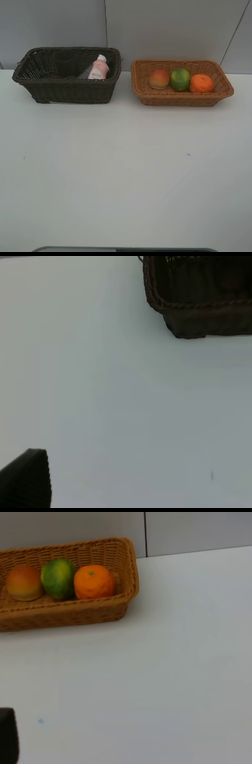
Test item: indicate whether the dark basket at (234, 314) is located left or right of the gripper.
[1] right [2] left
[1]
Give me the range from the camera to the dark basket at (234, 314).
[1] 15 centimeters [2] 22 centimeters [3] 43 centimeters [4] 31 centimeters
[3]
